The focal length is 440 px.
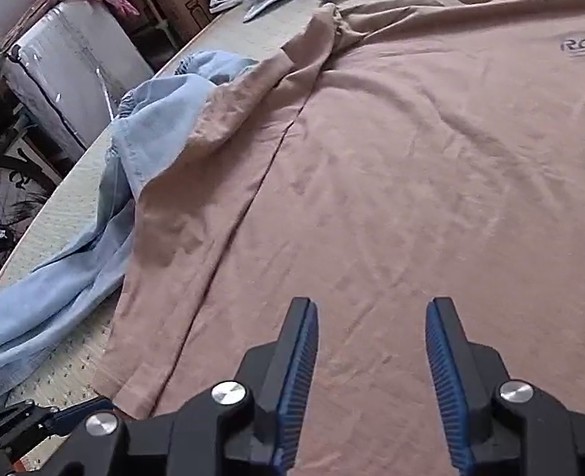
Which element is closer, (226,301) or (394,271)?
(394,271)

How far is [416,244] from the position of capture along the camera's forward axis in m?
0.291

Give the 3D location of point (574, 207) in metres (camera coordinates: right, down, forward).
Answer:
(0.178, -0.017, 0.234)

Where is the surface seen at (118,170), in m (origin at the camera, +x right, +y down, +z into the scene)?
(-0.207, -0.074, 0.478)

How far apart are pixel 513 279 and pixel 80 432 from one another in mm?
236

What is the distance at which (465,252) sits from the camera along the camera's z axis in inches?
10.43

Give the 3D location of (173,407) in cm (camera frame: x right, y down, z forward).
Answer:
(-9.8, 13.3, 31.6)

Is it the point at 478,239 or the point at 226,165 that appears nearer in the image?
the point at 478,239

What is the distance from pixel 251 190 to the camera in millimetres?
435

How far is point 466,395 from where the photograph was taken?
0.078 metres

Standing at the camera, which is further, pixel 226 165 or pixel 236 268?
pixel 226 165

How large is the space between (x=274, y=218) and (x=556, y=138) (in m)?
0.249

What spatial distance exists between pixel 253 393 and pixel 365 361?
183 mm

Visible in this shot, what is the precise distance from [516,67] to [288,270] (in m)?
0.280

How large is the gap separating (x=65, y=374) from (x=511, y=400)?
18.83 inches

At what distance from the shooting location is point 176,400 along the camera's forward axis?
0.319 metres

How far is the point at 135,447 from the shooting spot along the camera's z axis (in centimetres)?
7.7

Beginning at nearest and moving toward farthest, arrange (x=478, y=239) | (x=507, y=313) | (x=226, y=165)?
(x=507, y=313) < (x=478, y=239) < (x=226, y=165)

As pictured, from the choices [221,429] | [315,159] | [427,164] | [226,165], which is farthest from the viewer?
[226,165]

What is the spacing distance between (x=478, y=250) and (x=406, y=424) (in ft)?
0.391

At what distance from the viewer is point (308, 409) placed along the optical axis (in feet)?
0.849

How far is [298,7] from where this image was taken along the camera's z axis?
81.3 cm

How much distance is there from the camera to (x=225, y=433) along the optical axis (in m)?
0.078
